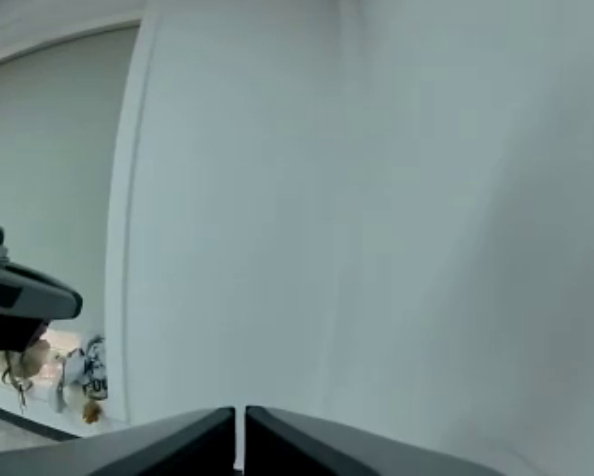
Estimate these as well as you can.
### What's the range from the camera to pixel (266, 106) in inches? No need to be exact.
47 in

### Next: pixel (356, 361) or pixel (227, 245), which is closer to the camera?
pixel (356, 361)

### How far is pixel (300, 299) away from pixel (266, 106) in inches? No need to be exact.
34 in

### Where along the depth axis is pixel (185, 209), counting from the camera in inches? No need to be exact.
44 in

